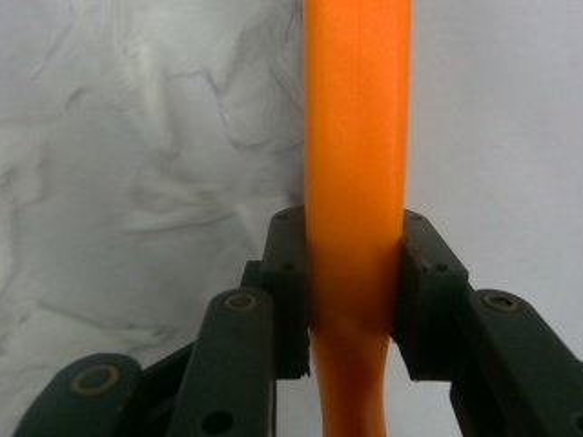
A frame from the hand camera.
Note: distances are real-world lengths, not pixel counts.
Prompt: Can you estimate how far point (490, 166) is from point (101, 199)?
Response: 14.9 cm

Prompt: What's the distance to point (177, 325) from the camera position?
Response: 15.5 cm

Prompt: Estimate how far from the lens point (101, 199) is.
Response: 14.9 cm

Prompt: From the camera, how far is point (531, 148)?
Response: 15.2 cm

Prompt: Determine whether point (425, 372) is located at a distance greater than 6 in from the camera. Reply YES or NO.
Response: NO

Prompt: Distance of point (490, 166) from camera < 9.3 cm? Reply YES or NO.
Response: NO

